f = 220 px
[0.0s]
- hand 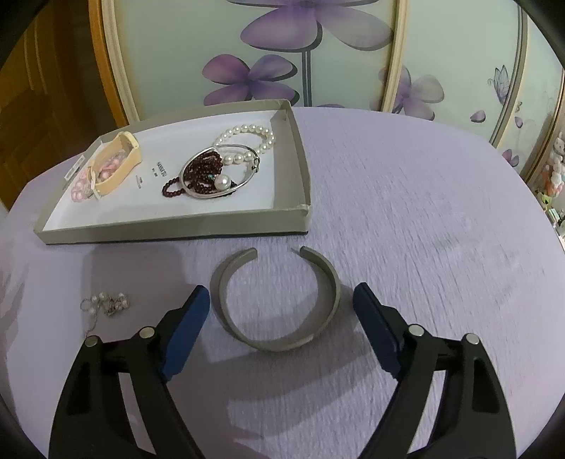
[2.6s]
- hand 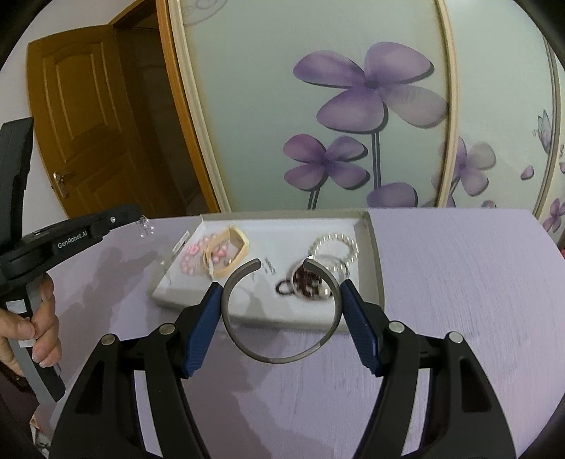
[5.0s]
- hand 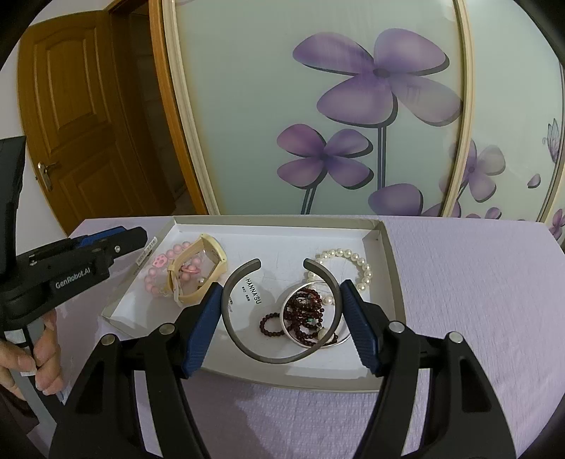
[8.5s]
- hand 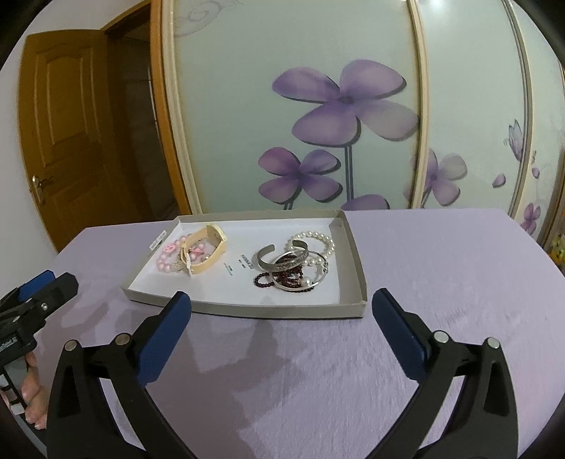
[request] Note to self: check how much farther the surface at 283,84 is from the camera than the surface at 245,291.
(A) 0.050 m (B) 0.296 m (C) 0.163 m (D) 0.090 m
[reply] (B) 0.296 m
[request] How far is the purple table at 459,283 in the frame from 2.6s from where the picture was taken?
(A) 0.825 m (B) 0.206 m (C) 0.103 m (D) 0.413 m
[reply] (B) 0.206 m
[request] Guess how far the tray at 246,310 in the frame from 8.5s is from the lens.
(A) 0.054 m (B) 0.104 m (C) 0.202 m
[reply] (C) 0.202 m
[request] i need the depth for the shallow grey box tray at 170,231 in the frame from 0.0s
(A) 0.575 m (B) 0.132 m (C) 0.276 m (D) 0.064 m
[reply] (B) 0.132 m
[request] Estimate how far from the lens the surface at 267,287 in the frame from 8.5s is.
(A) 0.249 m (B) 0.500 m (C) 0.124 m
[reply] (A) 0.249 m
